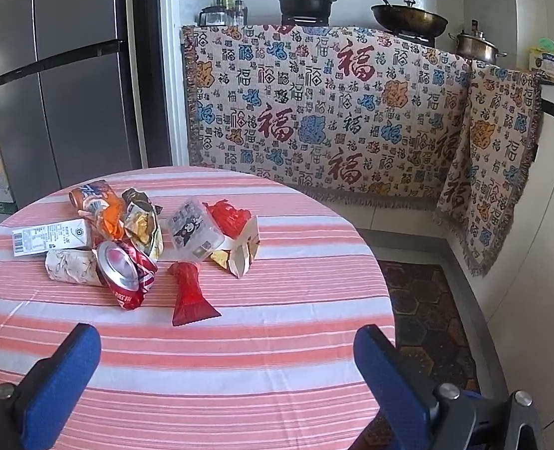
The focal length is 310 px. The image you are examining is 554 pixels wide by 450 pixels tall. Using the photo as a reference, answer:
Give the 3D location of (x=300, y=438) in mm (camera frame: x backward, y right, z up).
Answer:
(-199, 26, -167)

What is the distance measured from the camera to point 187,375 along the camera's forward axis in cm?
23.9

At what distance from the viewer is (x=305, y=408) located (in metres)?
0.223

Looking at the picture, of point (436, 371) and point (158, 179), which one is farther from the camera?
point (436, 371)

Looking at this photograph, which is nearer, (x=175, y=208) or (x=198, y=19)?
(x=175, y=208)

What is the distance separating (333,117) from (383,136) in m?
0.168

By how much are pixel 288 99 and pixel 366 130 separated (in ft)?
0.837

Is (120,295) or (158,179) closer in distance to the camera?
(120,295)

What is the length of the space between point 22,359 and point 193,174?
46.6 cm

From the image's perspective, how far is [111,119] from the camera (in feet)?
2.915

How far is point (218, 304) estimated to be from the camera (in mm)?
316

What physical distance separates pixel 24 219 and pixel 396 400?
0.608 meters

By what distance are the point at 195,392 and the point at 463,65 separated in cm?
103.7

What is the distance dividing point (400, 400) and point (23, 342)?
34.8cm

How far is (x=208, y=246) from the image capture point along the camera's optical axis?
1.184ft

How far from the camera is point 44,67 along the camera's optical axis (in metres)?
0.776

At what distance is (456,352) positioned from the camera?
74.4cm

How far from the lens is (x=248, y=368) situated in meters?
0.253

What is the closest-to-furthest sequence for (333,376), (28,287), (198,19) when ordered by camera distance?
(333,376), (28,287), (198,19)

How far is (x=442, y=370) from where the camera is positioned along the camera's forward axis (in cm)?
69.6

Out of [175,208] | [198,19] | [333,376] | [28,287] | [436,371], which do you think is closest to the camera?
[333,376]

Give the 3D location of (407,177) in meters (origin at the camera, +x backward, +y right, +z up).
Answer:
(-0.954, 0.441, 0.156)

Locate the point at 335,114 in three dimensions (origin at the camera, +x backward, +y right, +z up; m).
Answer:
(-0.875, 0.185, 0.329)
